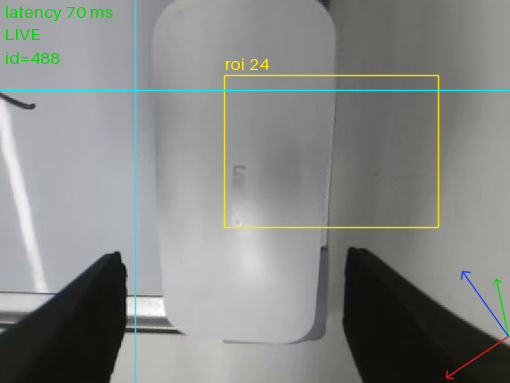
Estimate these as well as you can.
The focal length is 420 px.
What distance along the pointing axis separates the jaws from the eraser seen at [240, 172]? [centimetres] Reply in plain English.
Along the tool axis, the eraser seen at [240, 172] sits beyond the tool tip by 3.9 cm.
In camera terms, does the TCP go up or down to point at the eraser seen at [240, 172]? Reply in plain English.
Judging by the wrist camera, the tool tip reaches alignment with the eraser seen at [240, 172] by moving up.
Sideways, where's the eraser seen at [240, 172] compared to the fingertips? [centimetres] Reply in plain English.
The lateral shift required before the jaws line up with the eraser seen at [240, 172] is 0.3 cm to the right.
